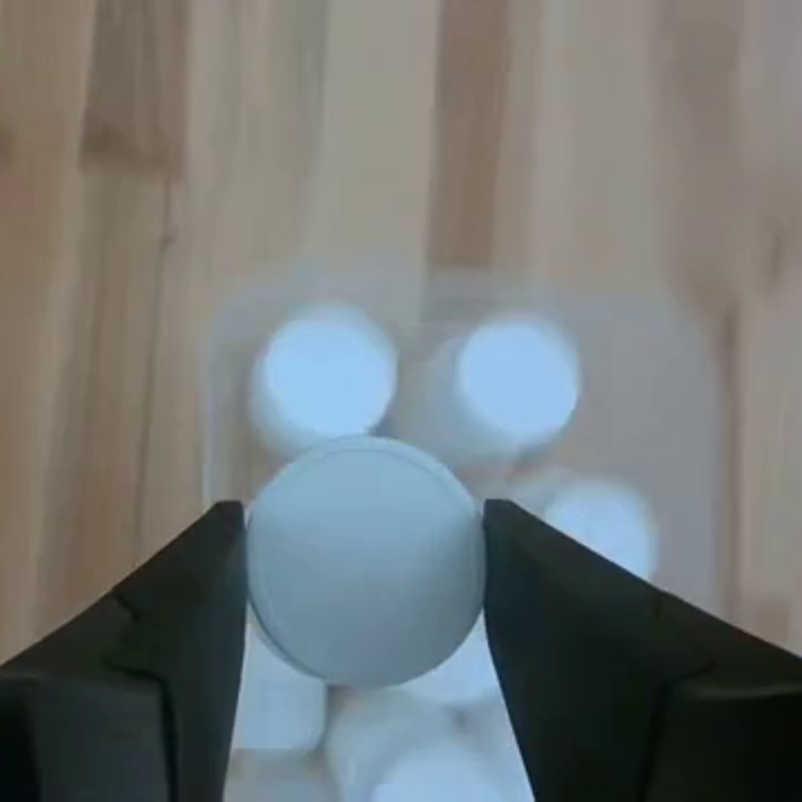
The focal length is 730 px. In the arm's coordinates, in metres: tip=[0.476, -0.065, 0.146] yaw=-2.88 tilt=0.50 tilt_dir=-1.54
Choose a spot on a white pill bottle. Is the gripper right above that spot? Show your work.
White pill bottle: pixel (364, 560)
Going straight down, the gripper lands at: (364, 529)
Gap right in the image: about -0.001 m
Gap up in the image: about -0.005 m
Image right, in the arm's axes = (cos(yaw), sin(yaw)) = (cos(-2.88), sin(-2.88)) = (-0.966, -0.259)
Image up, in the arm's axes = (-sin(yaw), cos(yaw)) = (0.259, -0.966)
Move = gap right * image right + gap up * image up = -0.001 * (-0.966, -0.259) + (-0.005) * (0.259, -0.966) = (0.000, 0.005) m
Goal = tip + move = (0.476, -0.065) + (0.000, 0.005) = (0.476, -0.060) m
Length of the move = sqrt(0.000^2 + 0.005^2) = 0.005 m
Lined up (within 0.02 m)? 0.005 < 0.02, so yes
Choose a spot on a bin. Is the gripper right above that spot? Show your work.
Bin: pixel (696, 355)
Going straight down, the gripper lands at: (364, 529)
Gap right in the image: about 0.168 m
Gap up in the image: about 0.061 m
Image right, in the arm's axes = (cos(yaw), sin(yaw)) = (cos(-2.88), sin(-2.88)) = (-0.966, -0.259)
Image up, in the arm's axes = (-sin(yaw), cos(yaw)) = (0.259, -0.966)
Move = gap right * image right + gap up * image up = 0.168 * (-0.966, -0.259) + 0.061 * (0.259, -0.966) = (-0.146, -0.102) m
Goal = tip + move = (0.476, -0.065) + (-0.146, -0.102) = (0.330, -0.167) m
Length of the move = sqrt((-0.146)^2 + (-0.102)^2) = 0.178 m
Lined up (within 0.02 m)? 0.178 >= 0.02, so no
